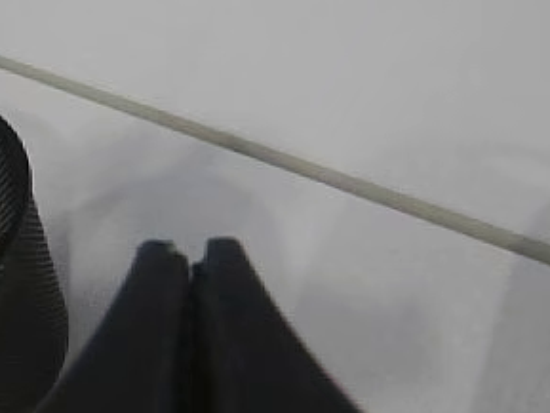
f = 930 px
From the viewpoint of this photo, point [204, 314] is 9.9 centimetres away.
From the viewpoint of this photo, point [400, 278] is 38.3 centimetres away.
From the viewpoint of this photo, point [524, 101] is 43.3 centimetres away.
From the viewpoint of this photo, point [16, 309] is 29.7 centimetres away.
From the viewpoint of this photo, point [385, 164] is 41.3 centimetres away.
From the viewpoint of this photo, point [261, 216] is 39.7 centimetres away.
